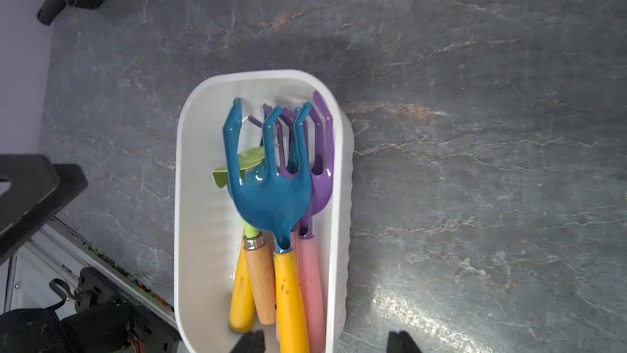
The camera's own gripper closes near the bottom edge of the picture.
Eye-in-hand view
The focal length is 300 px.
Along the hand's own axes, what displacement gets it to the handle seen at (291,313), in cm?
left: 2.7, down: 11.4 and forward: 11.3
